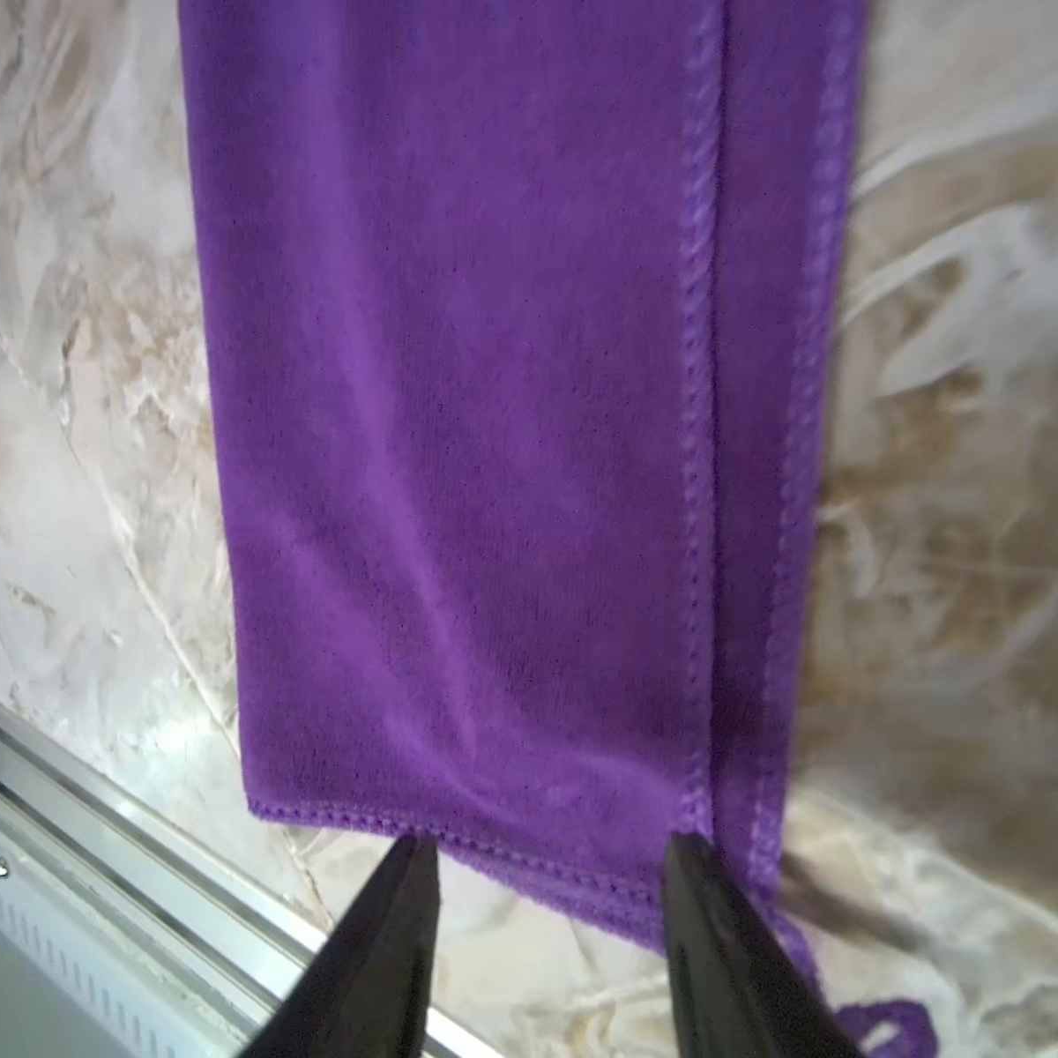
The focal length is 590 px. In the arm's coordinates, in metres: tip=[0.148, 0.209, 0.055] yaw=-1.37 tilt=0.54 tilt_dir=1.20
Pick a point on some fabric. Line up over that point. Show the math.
Fabric: pixel (521, 204)
Going straight down, the gripper lands at: (635, 747)
Offset right in the picture: about -0.025 m
Offset up in the picture: about 0.104 m
Picture right, in the arm's axes = (cos(yaw), sin(yaw)) = (cos(-1.37), sin(-1.37)) = (0.199, -0.980)
Picture up, in the arm's axes = (-sin(yaw), cos(yaw)) = (0.980, 0.199)
Move = offset right * picture right + offset up * picture up = -0.025 * (0.199, -0.980) + 0.104 * (0.980, 0.199) = (0.097, 0.045) m
Target = tip + move = (0.148, 0.209) + (0.097, 0.045) = (0.245, 0.254) m
Distance to move = sqrt(0.097^2 + 0.045^2) = 0.107 m
Lined up already (within 0.02 m)? 0.107 >= 0.02, so no
